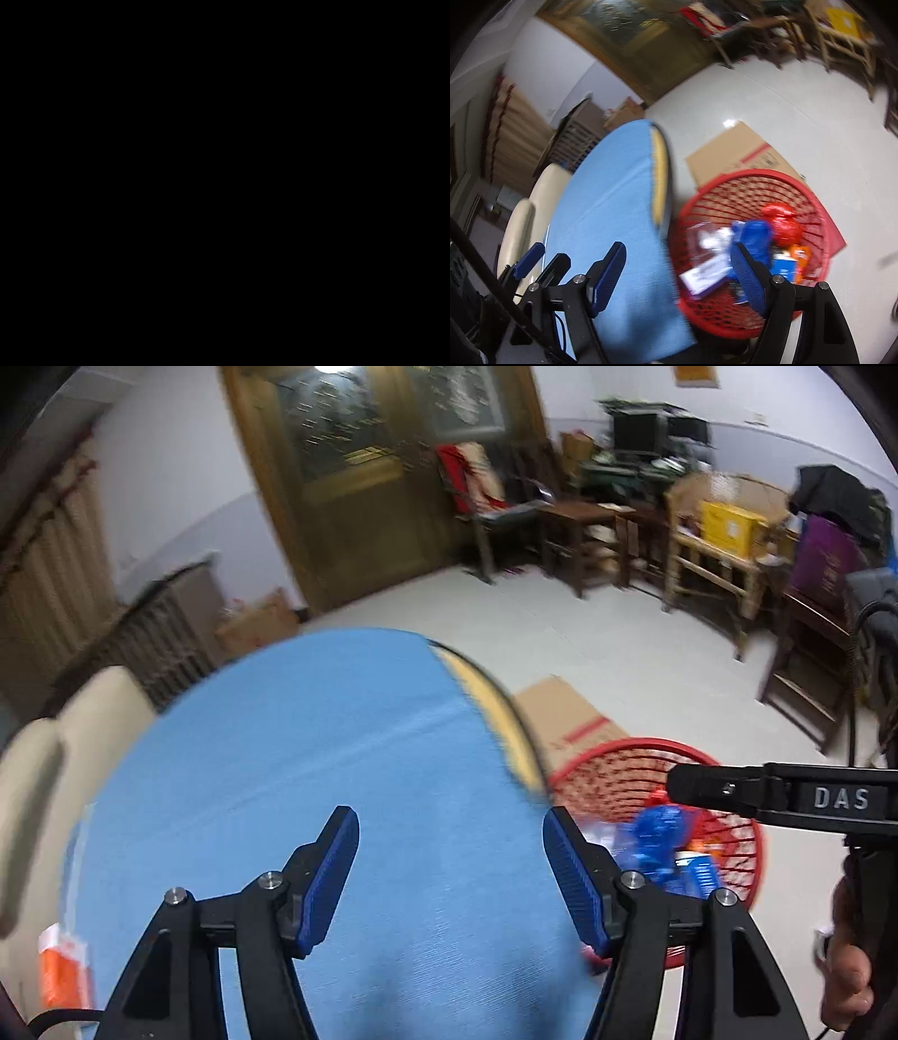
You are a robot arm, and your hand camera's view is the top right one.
Operator: Is it point (542, 163) or the red basket seen at (794, 184) that's closer to the camera?
Robot: red basket seen at (794, 184)
Operator: How much distance separates the camera from point (578, 109)? Give it in millimetres. Digits only.
Robot: 1773
Operator: Any idea how far point (542, 163) is from the red basket seen at (794, 184)? Give it in millimetres. Digits only.
Robot: 2820
Operator: need distance point (578, 109) to point (664, 188)
Give it in millimetres. Digits only.
Robot: 2267
Operator: Please tell me whether point (664, 188) or point (632, 83) is farther from the camera.
Robot: point (632, 83)
Operator: Is point (675, 89) in front of point (721, 184), as seen from the camera?
Robot: no
Operator: What's the range from the camera to point (699, 233)? Give it in millimetres. Digits only.
Robot: 302
